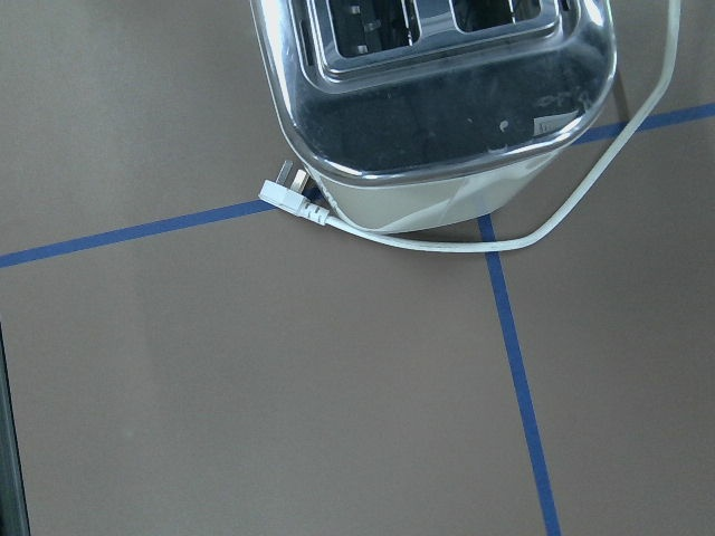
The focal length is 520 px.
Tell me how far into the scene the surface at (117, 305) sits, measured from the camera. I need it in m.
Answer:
0.420 m.
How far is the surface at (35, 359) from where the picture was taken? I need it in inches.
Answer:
16.6 in.
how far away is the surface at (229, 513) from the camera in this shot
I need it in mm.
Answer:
401 mm.
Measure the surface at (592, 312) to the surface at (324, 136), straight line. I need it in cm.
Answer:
26.6 cm.
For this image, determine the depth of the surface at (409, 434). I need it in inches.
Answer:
15.5 in.
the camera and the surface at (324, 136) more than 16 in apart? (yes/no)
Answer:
No.
